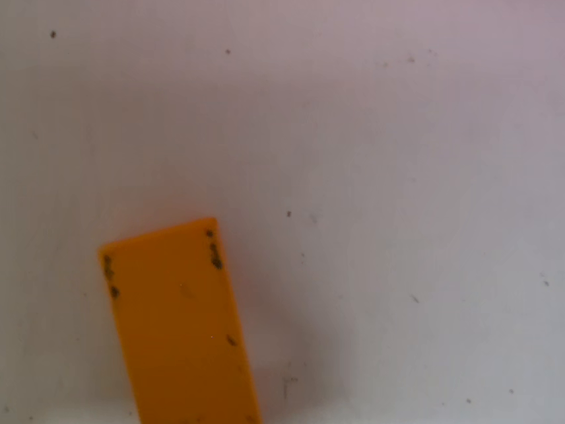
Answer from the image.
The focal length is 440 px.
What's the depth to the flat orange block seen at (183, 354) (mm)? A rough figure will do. 98 mm
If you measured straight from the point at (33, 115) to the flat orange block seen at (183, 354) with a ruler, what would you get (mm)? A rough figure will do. 66 mm
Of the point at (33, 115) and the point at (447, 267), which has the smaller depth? the point at (33, 115)
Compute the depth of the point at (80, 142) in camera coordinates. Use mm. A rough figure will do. 107 mm
